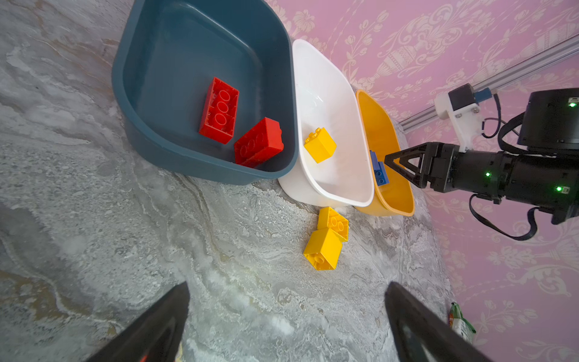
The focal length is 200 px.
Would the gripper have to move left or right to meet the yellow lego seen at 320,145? Right!
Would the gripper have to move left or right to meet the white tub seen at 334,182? Right!
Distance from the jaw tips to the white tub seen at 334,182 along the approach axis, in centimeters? Approx. 25.9 centimeters.
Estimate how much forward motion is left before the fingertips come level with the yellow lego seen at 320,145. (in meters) That'd be 0.250 meters.
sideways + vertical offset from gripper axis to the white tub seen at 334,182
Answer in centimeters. Shift 8.9 centimeters to the right and 8.4 centimeters down.
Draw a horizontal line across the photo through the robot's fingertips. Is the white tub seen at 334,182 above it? Yes.
